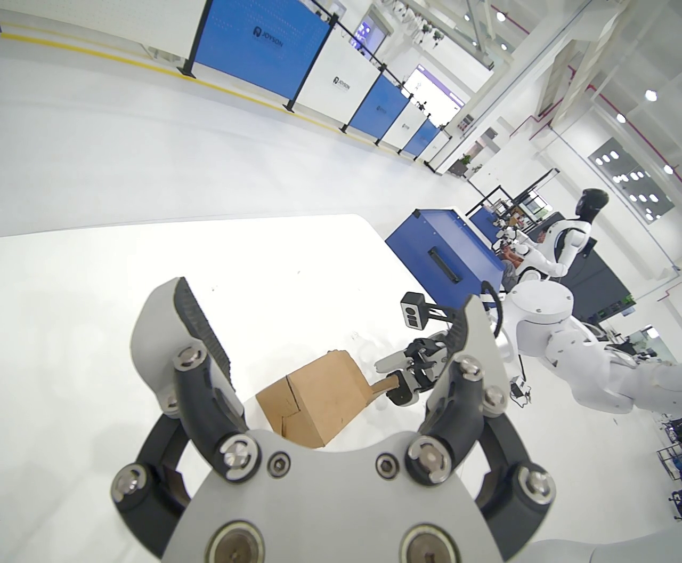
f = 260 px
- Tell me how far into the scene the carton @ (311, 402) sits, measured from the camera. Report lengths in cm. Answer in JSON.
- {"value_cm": 27}
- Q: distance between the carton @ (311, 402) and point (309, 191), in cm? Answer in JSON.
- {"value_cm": 227}
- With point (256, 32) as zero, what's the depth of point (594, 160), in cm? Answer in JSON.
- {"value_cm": 230}
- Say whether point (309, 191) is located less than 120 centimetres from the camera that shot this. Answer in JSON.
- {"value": false}
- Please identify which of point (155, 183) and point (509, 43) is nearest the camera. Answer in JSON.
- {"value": "point (155, 183)"}
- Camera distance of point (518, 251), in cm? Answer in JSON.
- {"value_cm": 199}
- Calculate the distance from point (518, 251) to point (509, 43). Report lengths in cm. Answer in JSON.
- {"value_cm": 533}
